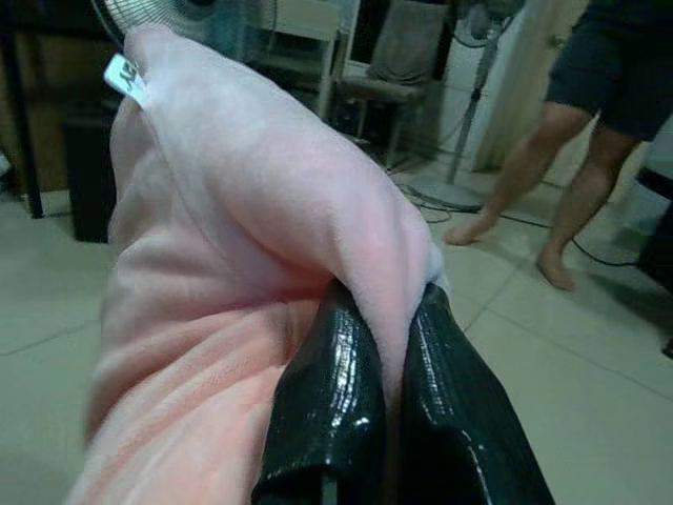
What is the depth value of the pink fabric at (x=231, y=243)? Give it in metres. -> 0.120 m
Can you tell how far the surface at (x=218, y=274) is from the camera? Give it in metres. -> 0.122 m
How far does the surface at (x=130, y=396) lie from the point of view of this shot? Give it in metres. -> 0.119 m
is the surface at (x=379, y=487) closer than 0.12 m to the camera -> yes
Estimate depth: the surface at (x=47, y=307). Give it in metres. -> 0.840 m
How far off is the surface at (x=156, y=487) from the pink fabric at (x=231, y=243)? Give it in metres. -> 0.061 m
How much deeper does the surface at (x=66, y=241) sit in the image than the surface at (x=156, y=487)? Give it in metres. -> 0.915 m
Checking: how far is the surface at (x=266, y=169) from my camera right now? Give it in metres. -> 0.105 m
